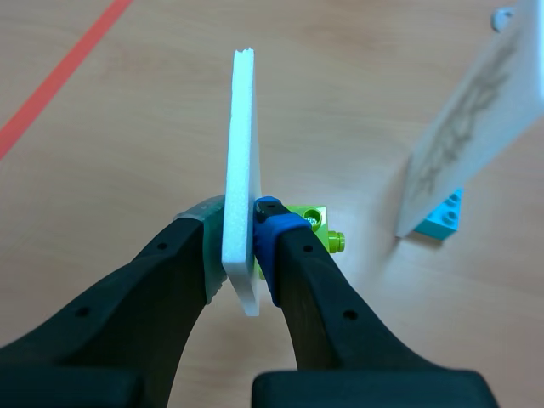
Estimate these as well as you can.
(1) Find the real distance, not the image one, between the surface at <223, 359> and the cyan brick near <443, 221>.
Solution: Around 18.1cm
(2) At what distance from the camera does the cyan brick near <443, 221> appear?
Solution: Around 24.3cm
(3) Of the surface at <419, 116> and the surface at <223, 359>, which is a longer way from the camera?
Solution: The surface at <419, 116>
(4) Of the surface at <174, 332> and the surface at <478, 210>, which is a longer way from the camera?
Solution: The surface at <478, 210>
